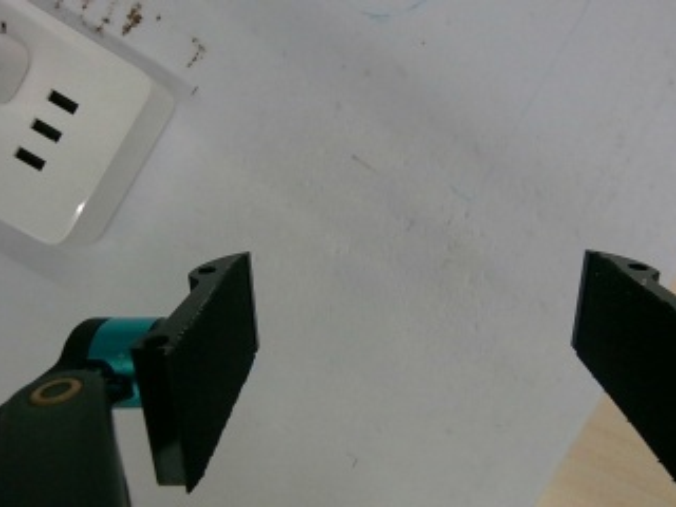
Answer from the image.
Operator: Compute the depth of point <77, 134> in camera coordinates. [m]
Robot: About 0.200 m
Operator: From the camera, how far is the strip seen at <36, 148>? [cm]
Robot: About 20.1 cm
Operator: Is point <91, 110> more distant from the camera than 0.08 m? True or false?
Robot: True
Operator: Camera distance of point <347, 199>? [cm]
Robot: About 23.4 cm
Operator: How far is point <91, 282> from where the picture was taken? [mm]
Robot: About 234 mm
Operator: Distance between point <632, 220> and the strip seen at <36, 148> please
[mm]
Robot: About 290 mm
